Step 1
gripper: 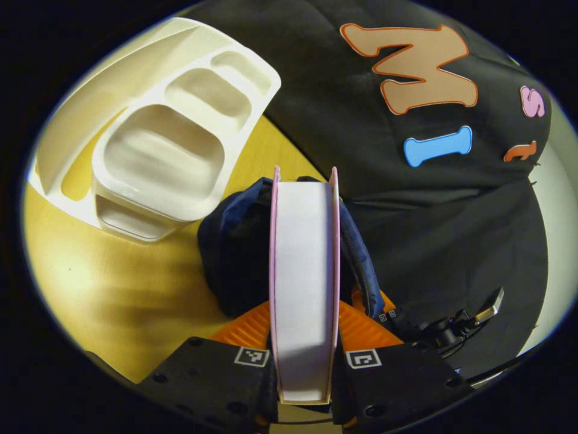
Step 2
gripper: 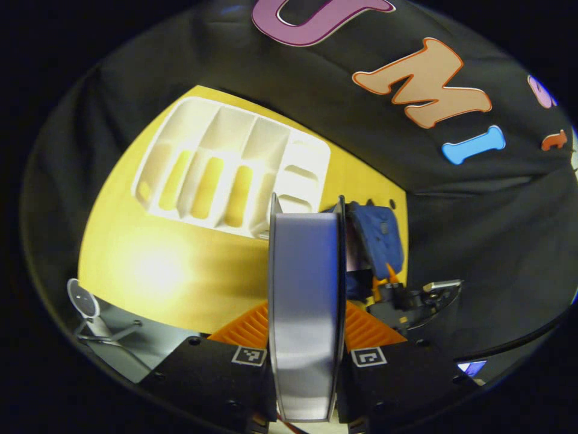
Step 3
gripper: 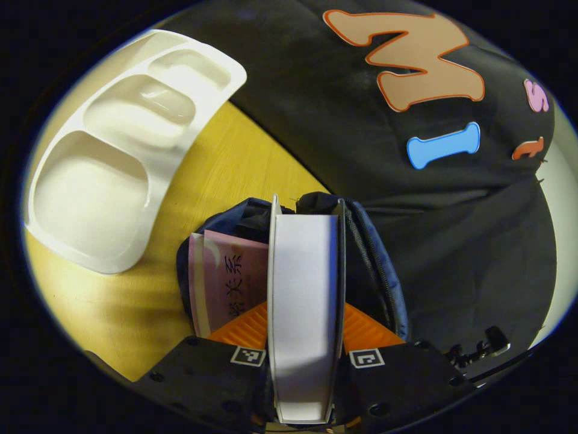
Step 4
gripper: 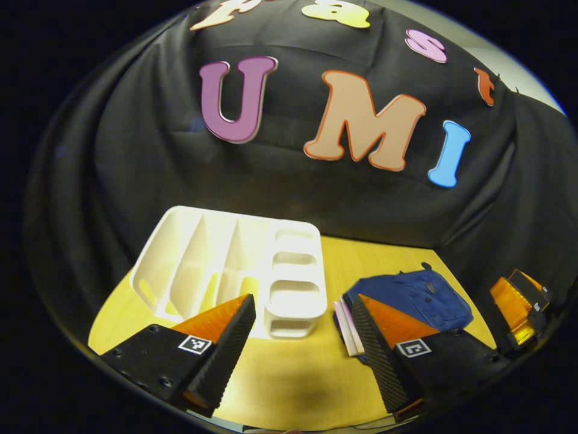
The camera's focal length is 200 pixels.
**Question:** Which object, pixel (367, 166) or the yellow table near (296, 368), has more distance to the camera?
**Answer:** pixel (367, 166)

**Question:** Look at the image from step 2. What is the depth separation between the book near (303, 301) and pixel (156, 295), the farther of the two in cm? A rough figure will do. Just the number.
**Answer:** 24

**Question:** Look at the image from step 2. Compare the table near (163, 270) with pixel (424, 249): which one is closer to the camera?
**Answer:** table near (163, 270)

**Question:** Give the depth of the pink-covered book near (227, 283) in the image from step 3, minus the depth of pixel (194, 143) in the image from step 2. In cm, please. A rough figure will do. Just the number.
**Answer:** -24

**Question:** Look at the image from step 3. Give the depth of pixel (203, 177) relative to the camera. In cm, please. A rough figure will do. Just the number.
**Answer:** 31

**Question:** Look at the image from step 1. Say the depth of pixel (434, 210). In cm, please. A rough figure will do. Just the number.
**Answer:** 74

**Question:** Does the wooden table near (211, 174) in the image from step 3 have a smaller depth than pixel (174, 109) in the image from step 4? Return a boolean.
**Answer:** true

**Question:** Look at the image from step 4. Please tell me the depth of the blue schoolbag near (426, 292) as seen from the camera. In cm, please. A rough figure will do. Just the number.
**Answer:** 38

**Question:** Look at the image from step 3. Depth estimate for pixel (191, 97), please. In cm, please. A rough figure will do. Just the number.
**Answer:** 11

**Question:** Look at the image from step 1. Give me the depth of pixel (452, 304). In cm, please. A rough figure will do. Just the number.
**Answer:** 71

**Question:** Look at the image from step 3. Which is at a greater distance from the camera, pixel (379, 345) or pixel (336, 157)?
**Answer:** pixel (336, 157)

